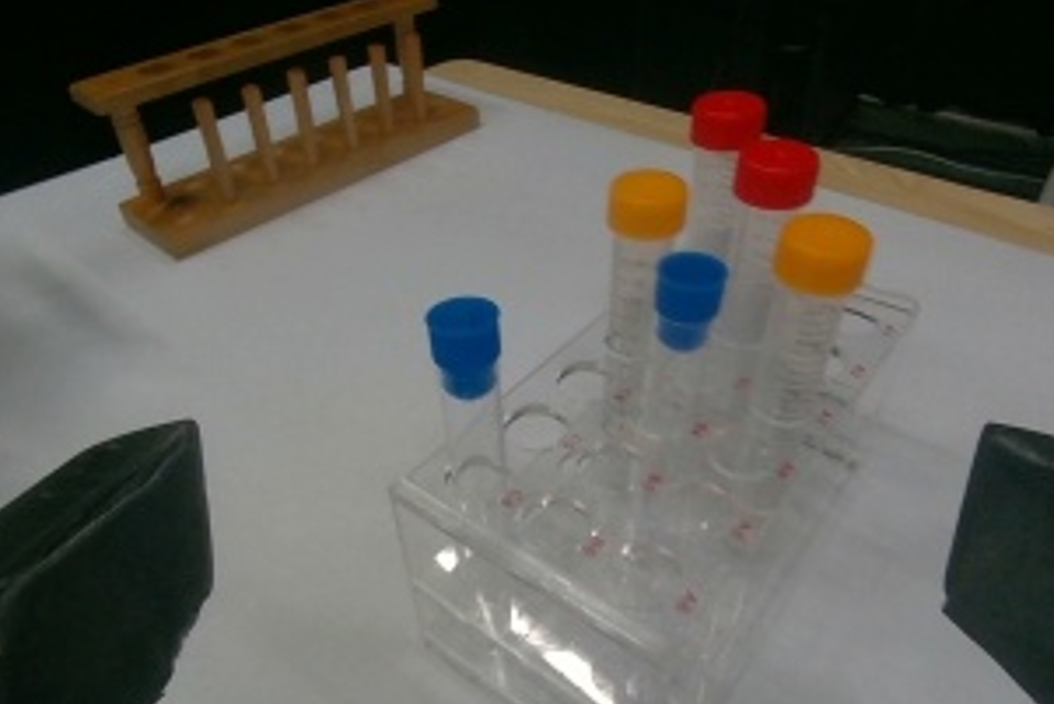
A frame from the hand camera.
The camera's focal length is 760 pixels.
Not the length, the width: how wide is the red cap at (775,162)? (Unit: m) 0.020
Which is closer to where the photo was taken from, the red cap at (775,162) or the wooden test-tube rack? red cap
